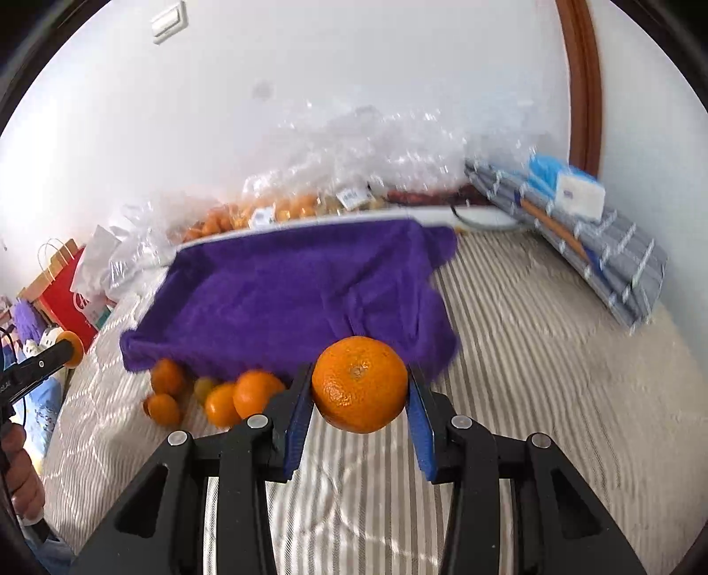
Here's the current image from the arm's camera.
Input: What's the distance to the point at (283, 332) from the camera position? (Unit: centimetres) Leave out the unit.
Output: 25.6
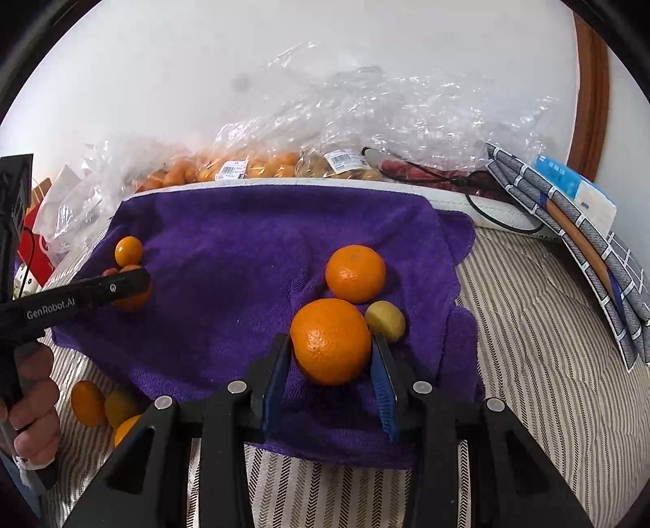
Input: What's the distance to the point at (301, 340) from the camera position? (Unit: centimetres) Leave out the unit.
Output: 10.7
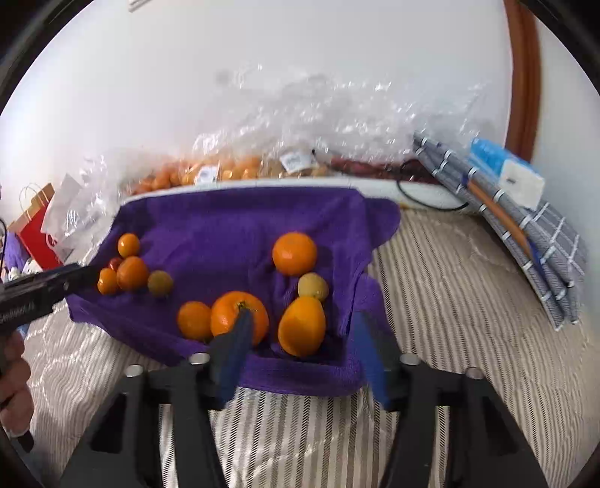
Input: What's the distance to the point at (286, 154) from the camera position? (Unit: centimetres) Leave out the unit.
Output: 32.6
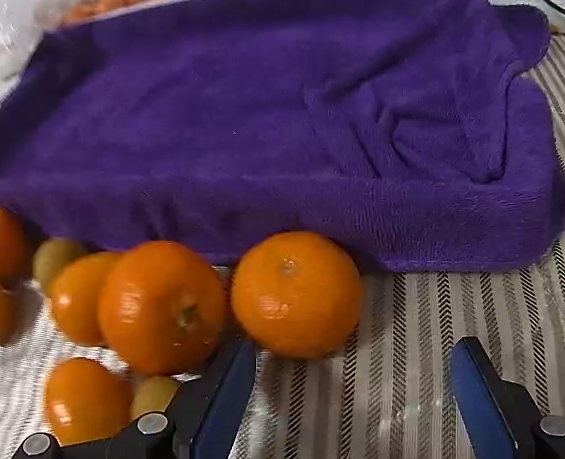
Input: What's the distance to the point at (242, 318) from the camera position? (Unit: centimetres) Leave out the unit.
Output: 12.4
